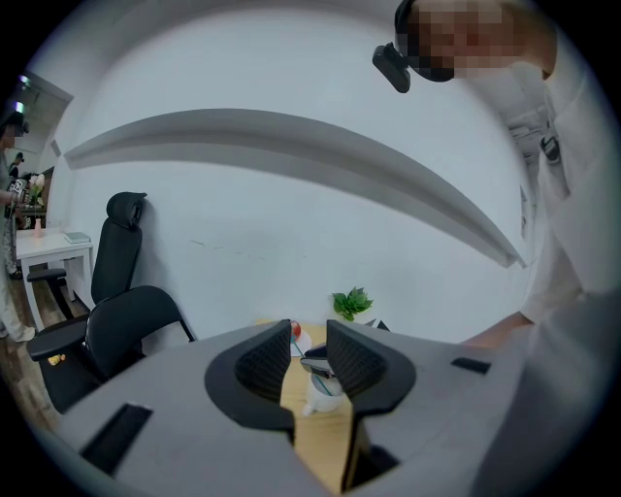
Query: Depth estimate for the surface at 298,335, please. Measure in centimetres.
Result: Approximately 47.4 centimetres
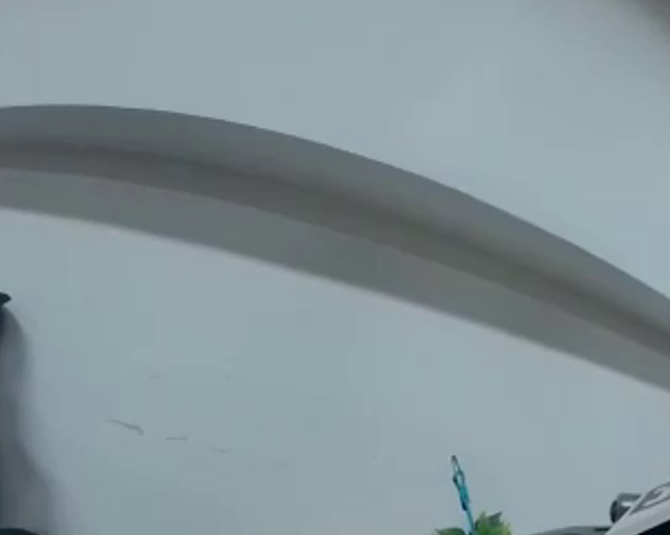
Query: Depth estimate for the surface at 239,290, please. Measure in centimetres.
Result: Approximately 66.7 centimetres
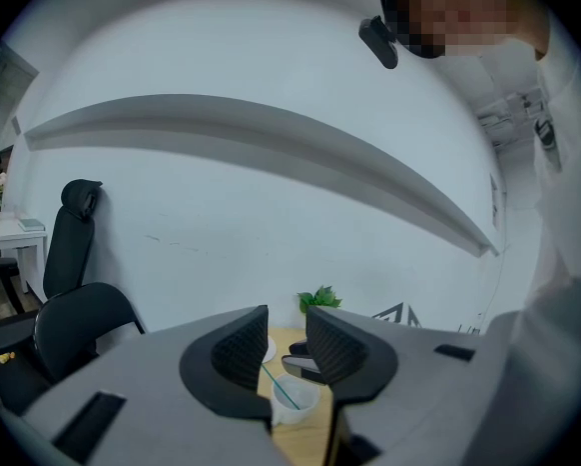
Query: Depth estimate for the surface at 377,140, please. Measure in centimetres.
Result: Approximately 45.0 centimetres
